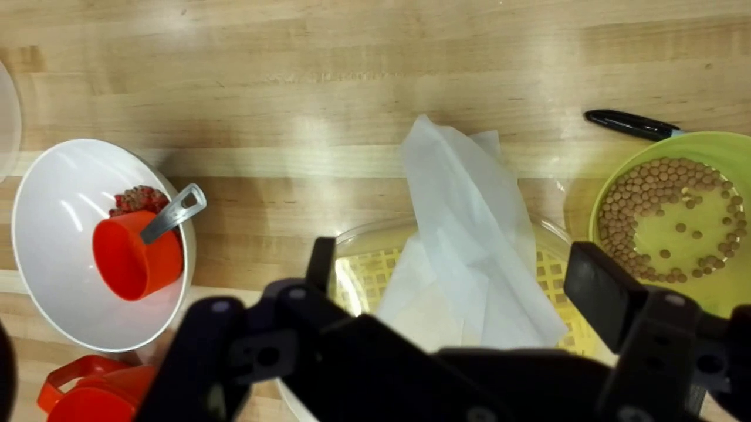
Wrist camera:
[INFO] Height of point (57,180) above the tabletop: 6.0 centimeters.
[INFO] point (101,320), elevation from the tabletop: 5.3 centimeters.
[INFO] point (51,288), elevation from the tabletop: 6.3 centimeters.
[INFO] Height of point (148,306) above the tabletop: 3.8 centimeters.
